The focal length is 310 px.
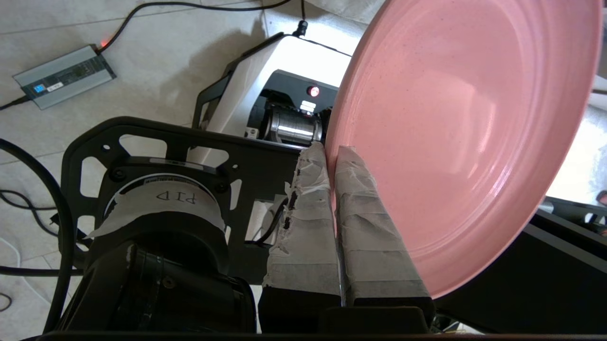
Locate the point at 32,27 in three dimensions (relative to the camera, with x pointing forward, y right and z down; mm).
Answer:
(808, -716, -388)

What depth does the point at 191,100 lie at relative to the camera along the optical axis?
996 millimetres

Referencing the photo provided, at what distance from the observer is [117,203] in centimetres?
21.1

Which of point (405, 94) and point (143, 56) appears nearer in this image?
point (405, 94)

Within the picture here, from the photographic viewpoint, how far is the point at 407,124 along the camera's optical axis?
175mm

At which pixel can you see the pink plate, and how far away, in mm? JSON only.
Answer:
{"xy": [464, 137], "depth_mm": 198}

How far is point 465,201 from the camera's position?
21.3cm

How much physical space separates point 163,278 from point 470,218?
0.644ft

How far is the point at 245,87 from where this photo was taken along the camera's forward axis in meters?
0.803

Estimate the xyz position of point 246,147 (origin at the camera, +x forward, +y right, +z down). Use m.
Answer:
(0.272, -0.051, -0.024)

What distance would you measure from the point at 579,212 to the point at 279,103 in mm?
689

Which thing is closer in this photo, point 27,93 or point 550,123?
point 550,123

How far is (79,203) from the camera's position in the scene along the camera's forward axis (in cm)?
24.4

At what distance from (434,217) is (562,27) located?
0.439 ft

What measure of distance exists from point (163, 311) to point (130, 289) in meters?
0.016

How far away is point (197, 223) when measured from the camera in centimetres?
19.5

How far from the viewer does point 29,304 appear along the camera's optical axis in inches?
43.91

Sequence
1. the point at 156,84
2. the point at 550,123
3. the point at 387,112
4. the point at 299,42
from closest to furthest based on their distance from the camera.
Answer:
the point at 387,112
the point at 550,123
the point at 299,42
the point at 156,84
